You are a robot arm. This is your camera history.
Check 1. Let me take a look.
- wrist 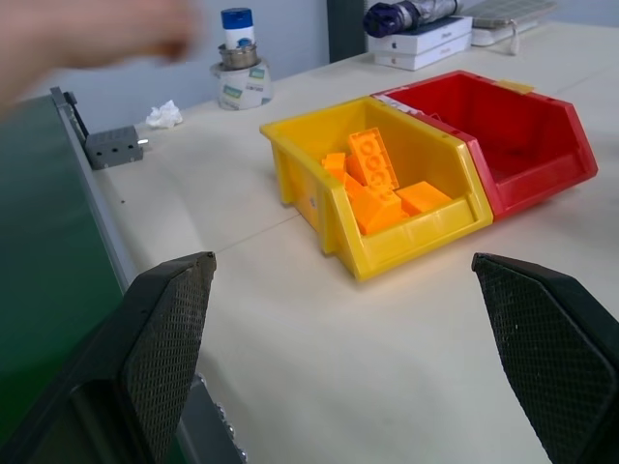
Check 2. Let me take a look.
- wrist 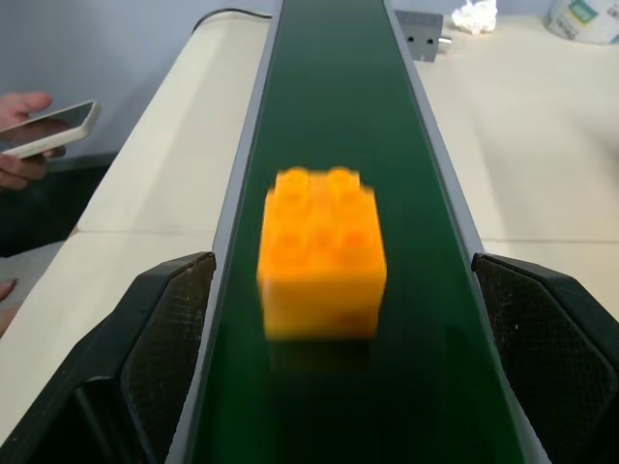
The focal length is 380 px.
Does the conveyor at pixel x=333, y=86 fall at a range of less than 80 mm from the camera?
no
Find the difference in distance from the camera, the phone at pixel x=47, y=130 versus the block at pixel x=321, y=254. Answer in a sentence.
Relative to the camera, the phone at pixel x=47, y=130 is deeper than the block at pixel x=321, y=254 by 321 mm.
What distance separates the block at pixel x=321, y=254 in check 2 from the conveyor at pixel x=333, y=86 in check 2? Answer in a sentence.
Between the block at pixel x=321, y=254 in check 2 and the conveyor at pixel x=333, y=86 in check 2, the distance is 136 mm.
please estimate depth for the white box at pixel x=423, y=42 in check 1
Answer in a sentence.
Seen from the camera, the white box at pixel x=423, y=42 in check 1 lies at a depth of 649 mm.
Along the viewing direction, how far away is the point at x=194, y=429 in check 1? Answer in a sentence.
The depth of the point at x=194, y=429 in check 1 is 132 mm.
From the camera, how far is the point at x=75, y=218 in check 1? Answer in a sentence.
The point at x=75, y=218 in check 1 appears at a camera distance of 256 mm.
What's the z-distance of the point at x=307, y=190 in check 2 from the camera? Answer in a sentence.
The point at x=307, y=190 in check 2 appears at a camera distance of 109 mm.
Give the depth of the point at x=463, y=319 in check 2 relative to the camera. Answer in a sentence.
The distance from the camera to the point at x=463, y=319 in check 2 is 107 mm.
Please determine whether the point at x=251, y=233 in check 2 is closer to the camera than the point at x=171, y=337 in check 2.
no
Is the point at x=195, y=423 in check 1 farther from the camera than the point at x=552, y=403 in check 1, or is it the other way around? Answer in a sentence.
Given the point at x=195, y=423 in check 1 and the point at x=552, y=403 in check 1, the farther one from the lens is the point at x=195, y=423 in check 1.
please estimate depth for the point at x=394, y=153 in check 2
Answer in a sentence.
The point at x=394, y=153 in check 2 has a depth from the camera of 161 mm.
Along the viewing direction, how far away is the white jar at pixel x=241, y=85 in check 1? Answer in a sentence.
From where the picture was taken, the white jar at pixel x=241, y=85 in check 1 is about 584 mm away.
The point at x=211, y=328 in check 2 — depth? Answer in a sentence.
Relative to the camera, the point at x=211, y=328 in check 2 sits at a depth of 106 mm.
